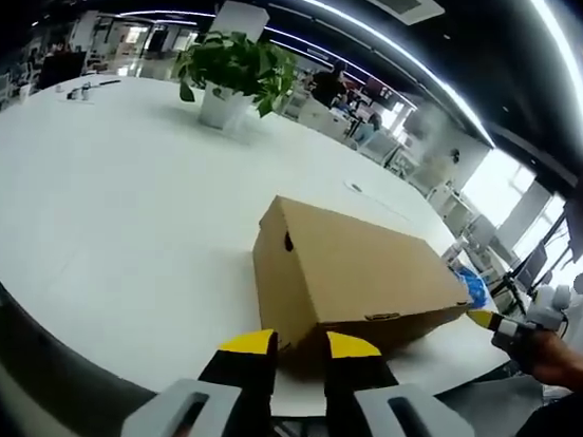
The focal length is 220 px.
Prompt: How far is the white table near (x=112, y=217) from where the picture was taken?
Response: 22.3cm

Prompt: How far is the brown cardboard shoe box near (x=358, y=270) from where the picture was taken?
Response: 18.0cm

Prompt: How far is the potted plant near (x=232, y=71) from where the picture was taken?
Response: 44.3cm

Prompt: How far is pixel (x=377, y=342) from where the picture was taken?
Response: 18.3cm

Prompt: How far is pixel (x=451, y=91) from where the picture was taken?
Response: 301.1cm

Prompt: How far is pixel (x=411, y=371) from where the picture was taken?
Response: 22.8cm

